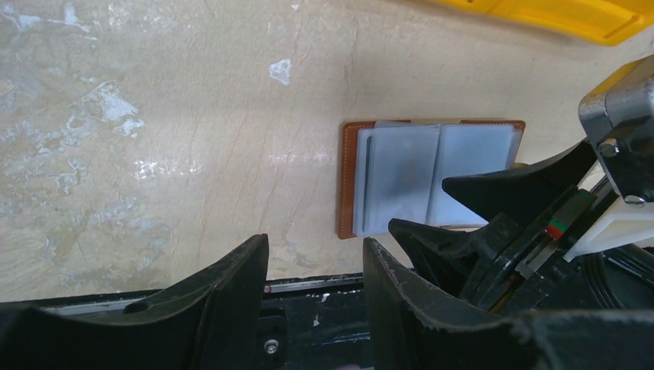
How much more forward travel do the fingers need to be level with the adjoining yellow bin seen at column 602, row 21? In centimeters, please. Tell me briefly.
About 15.9 centimeters along the axis.
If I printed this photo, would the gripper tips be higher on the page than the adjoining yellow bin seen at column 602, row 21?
No.
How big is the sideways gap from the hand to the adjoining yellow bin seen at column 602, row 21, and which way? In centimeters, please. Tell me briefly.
19.8 centimeters right to line up with the adjoining yellow bin seen at column 602, row 21.
